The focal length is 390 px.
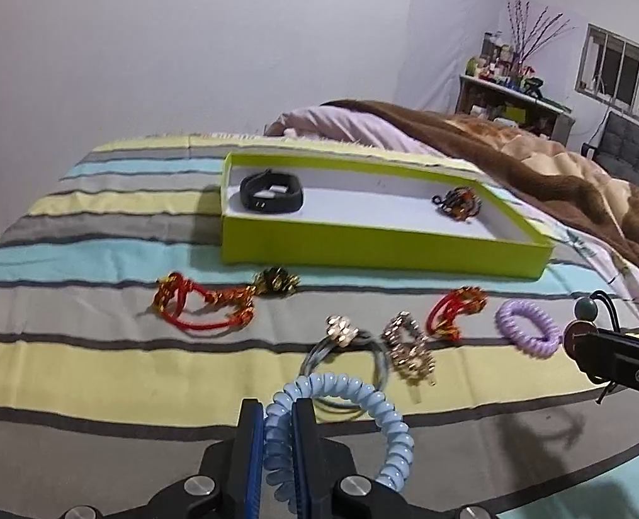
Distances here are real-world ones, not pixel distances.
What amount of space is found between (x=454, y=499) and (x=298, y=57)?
1.649 meters

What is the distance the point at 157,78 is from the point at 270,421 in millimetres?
1351

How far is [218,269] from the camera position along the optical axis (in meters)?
0.245

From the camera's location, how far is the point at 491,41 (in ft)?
7.470

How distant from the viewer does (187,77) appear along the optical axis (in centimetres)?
122.5

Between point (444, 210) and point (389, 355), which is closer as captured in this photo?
point (389, 355)

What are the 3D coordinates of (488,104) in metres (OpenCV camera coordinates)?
(1.188, -1.102, 2.381)

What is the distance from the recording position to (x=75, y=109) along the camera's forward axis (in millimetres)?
1014

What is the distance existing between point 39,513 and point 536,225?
51.7cm

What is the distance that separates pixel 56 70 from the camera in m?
0.905

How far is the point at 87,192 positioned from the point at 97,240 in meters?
0.108

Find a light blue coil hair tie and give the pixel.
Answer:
(385, 424)

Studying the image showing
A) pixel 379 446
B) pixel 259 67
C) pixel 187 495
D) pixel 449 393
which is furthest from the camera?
pixel 259 67

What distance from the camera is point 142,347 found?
0.582 ft

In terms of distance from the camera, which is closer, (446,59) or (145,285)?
(145,285)

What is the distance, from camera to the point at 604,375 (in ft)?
0.456

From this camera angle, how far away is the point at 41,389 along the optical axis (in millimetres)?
140

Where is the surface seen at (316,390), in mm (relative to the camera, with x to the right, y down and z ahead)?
(0, 47, 133)
